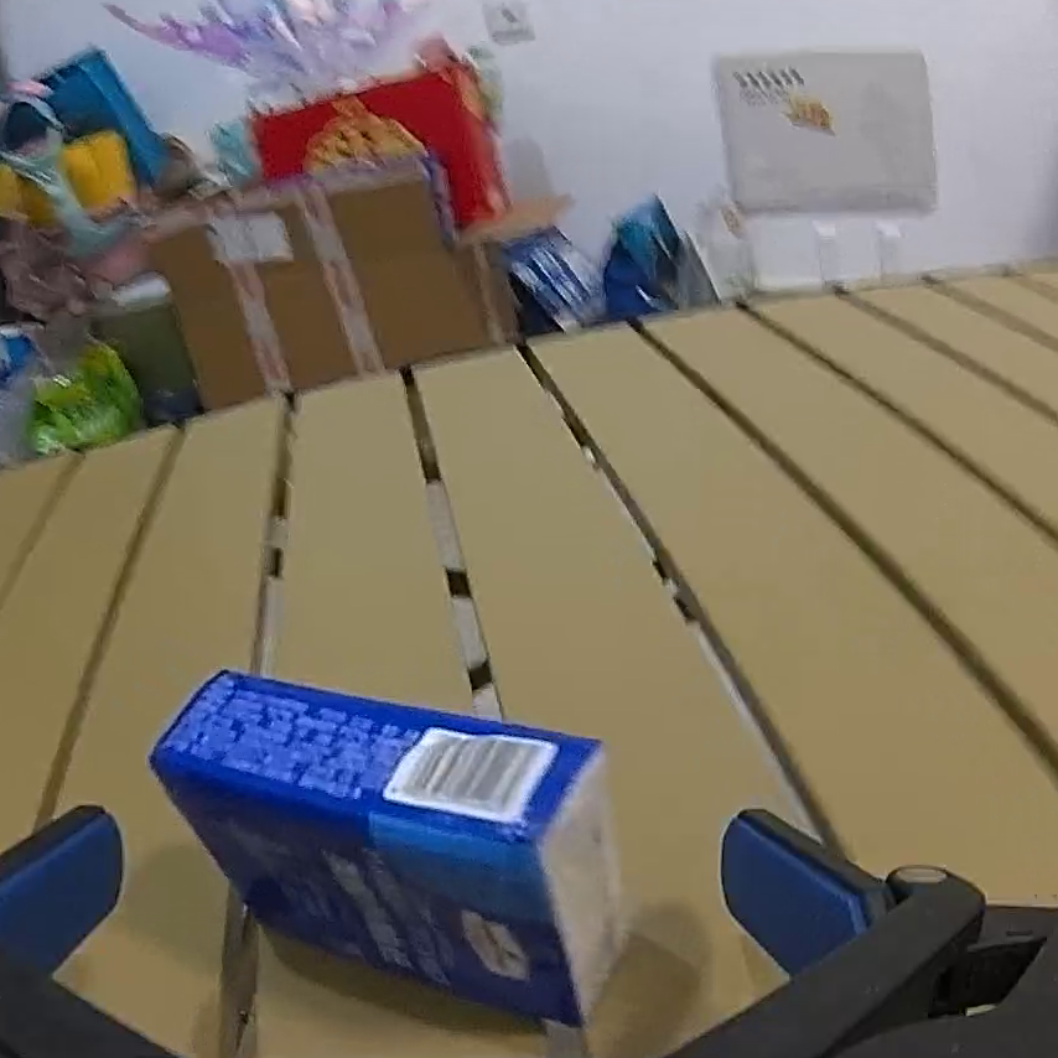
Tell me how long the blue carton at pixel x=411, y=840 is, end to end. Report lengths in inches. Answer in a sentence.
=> The span of the blue carton at pixel x=411, y=840 along its longest direction is 2.9 inches.
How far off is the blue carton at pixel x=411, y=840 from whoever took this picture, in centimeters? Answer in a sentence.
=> From where the picture was taken, the blue carton at pixel x=411, y=840 is about 12.6 centimeters away.
